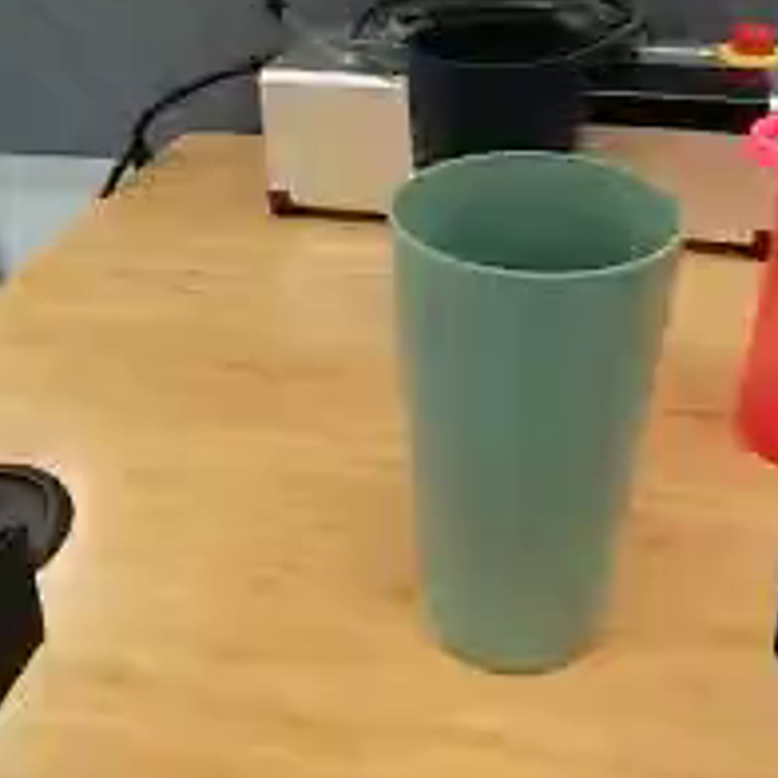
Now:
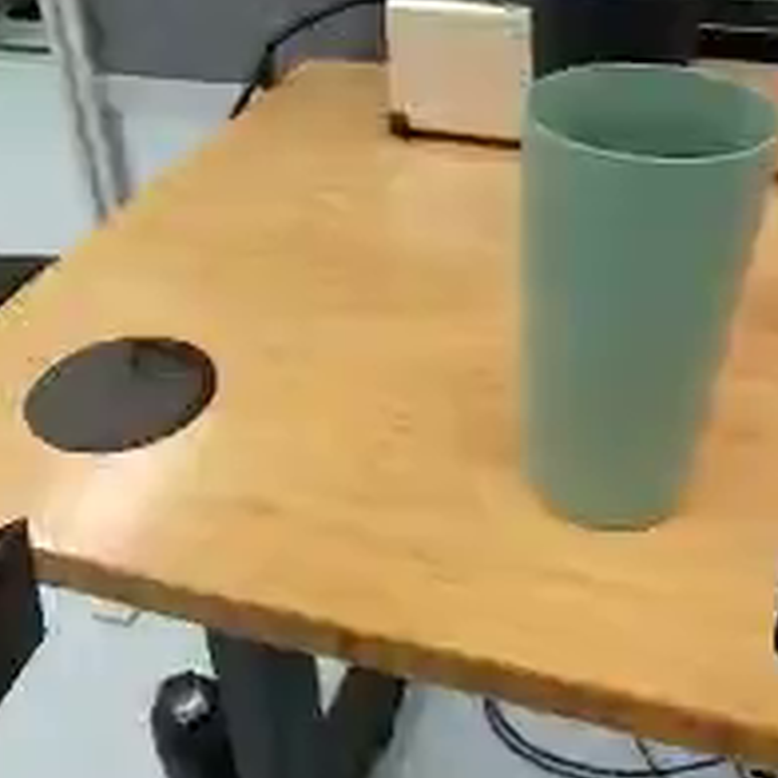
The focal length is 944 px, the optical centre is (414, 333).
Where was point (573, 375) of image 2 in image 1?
[466, 509]
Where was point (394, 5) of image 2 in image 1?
[268, 78]
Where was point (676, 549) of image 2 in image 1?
[594, 692]
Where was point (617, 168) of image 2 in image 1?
[506, 285]
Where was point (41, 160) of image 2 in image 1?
out of view
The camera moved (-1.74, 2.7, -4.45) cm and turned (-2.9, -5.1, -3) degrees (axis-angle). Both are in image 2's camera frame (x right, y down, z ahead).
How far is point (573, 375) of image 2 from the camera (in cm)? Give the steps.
Same point in image 1: (466, 509)
Lens distortion: small
Without the rotation = (466, 509) rotated by (2.9, 5.1, 3) degrees = (542, 466)
Disparity in y = 466 − 375 = 91 px
Pixels from centre = 466 − 333 = 133 px
Depth = (focal length × move down − pixels from centre × move ahead) / disparity = (944 × 2.7 − 133 × (-4.45)) / 91 = (2548.8 − (-591.85)) / 91 = 3140.65 / 91 = 34.5 cm
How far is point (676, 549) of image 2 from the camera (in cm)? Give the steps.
Same point in image 1: (594, 692)
Lens distortion: small
Without the rotation = (594, 692) rotated by (2.9, 5.1, 3) degrees = (661, 656)
Disparity in y = 656 − 549 = 107 px
Pixels from centre = 656 − 333 = 323 px
Depth = (focal length × move down − pixels from centre × move ahead) / disparity = (944 × 2.7 − 323 × (-4.45)) / 107 = (2548.8 − (-1437.35)) / 107 = 3986.15 / 107 = 37.3 cm
